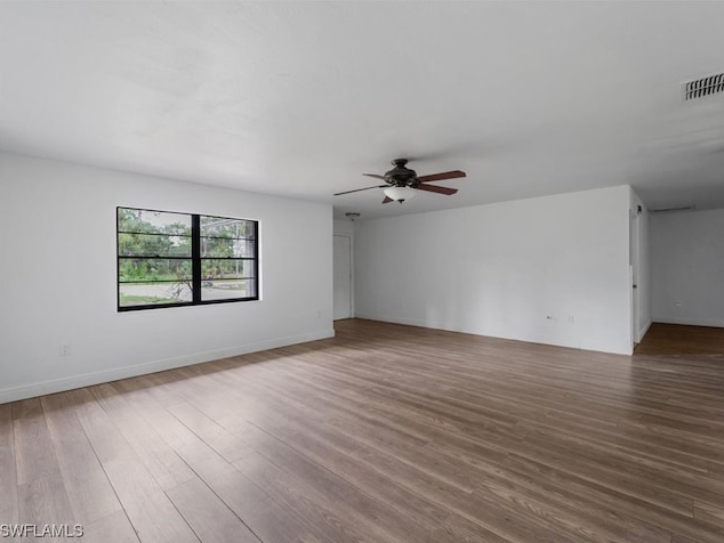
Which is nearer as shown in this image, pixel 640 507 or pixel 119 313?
pixel 640 507

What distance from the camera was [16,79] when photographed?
211 cm

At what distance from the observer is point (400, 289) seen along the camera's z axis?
26.3 ft

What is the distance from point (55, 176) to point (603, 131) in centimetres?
539

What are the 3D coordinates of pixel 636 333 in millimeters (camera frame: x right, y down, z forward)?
(4559, 1035, 5776)

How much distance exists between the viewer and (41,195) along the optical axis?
3.60 metres

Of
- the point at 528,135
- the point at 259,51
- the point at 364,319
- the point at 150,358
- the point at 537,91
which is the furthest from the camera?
the point at 364,319

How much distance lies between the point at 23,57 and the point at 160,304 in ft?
10.4

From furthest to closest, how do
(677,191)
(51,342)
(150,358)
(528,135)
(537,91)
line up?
(677,191) > (150,358) > (51,342) > (528,135) > (537,91)

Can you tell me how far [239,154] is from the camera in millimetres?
3551

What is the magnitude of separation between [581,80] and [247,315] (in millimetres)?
4819

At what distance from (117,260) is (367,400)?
3.35 metres

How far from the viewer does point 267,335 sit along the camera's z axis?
559 centimetres

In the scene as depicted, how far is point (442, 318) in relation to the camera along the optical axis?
7.27 m

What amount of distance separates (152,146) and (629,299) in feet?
20.7

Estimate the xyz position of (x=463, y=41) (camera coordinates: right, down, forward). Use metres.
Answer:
(0.52, -1.18, 1.79)

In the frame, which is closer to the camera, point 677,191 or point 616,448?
point 616,448

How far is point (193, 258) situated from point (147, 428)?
8.45 feet

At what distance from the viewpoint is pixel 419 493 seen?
2.02 meters

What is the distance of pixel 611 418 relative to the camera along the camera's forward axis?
2.98 m

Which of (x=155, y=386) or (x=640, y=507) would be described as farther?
(x=155, y=386)

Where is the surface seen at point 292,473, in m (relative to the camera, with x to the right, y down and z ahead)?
(-0.44, 1.29, 2.21)

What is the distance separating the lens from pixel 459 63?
1985 millimetres
